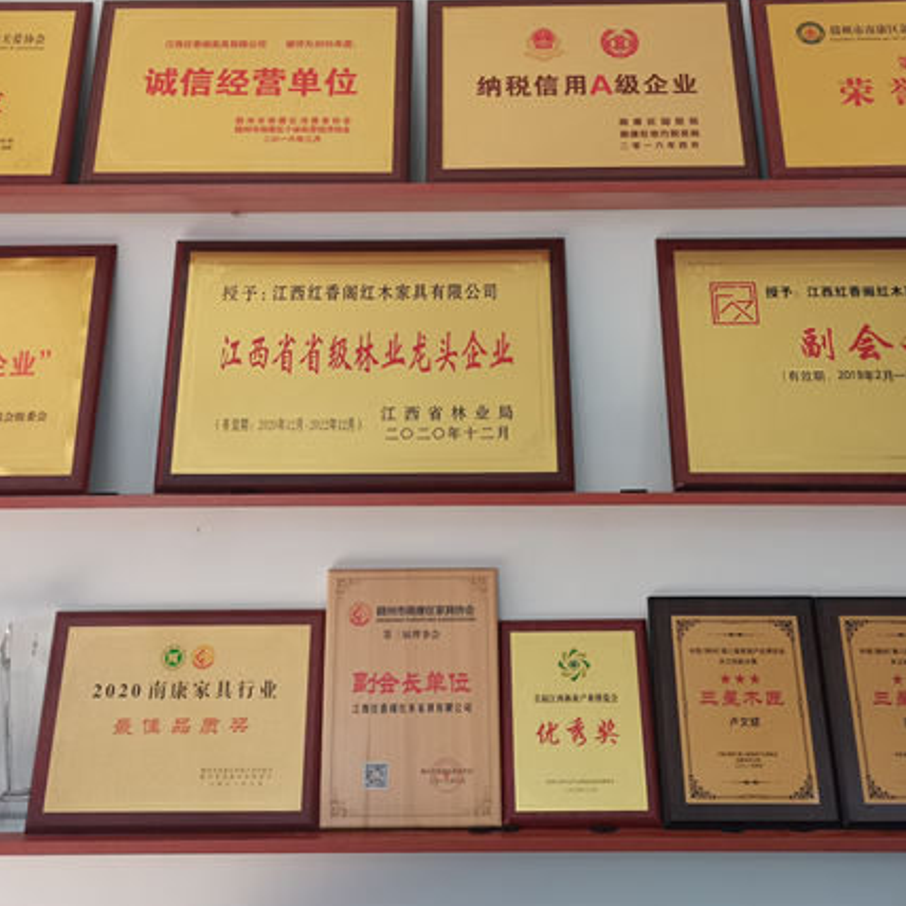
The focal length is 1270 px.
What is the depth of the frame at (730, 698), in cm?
175.3
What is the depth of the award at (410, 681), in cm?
182.8
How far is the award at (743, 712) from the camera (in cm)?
175.3
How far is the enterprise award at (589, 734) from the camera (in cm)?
182.2
